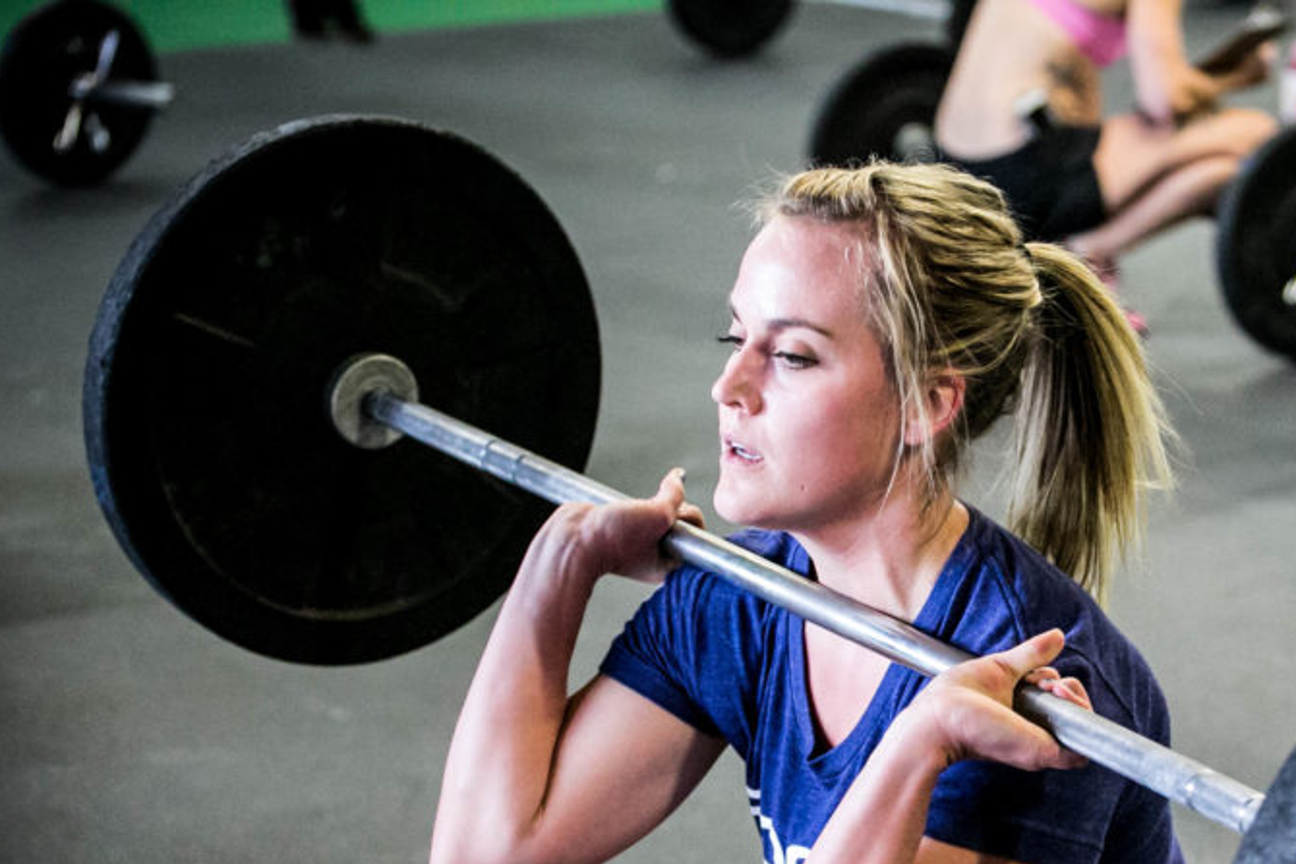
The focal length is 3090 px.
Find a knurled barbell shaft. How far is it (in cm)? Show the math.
Pixel: (836, 611)
Edges: (368, 399), (1256, 810)
Span in the image = sqrt((1256 - 368)^2 + (810 - 399)^2) = 979 px
Physical span ≈ 69.6 cm
Distance = focal length * physical span / span in the image = 3090 * 69.6 / 979 = 219.7 cm
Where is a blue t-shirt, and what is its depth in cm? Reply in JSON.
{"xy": [1084, 828], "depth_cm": 217.3}
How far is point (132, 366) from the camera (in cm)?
262.0
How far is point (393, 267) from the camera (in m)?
2.738
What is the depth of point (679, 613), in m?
2.424
